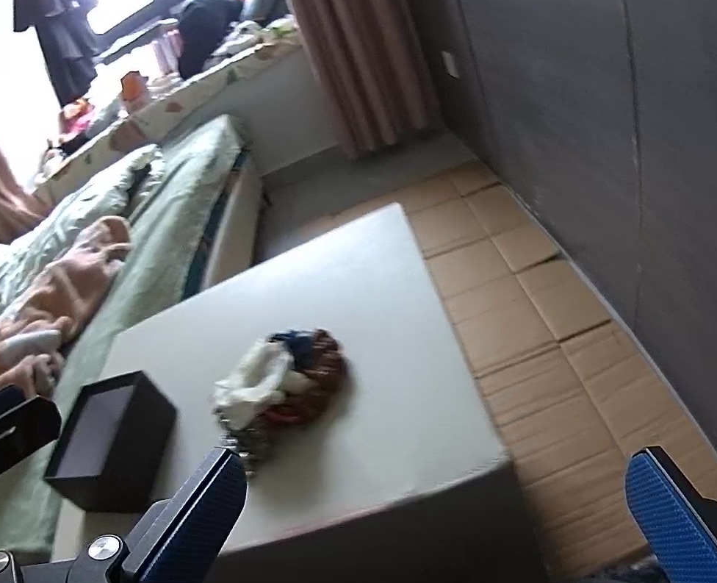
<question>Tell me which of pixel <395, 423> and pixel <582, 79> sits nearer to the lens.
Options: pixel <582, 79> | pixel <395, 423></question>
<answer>pixel <395, 423></answer>
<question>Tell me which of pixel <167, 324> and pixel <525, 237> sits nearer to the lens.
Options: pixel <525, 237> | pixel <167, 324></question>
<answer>pixel <167, 324></answer>
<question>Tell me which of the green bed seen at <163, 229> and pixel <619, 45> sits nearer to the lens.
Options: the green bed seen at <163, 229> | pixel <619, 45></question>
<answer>pixel <619, 45></answer>
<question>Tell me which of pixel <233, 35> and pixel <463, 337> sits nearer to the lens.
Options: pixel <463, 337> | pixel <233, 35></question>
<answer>pixel <463, 337></answer>
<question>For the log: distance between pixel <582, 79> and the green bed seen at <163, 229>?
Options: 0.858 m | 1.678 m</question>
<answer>0.858 m</answer>
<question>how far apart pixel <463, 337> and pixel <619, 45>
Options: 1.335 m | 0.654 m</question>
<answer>0.654 m</answer>
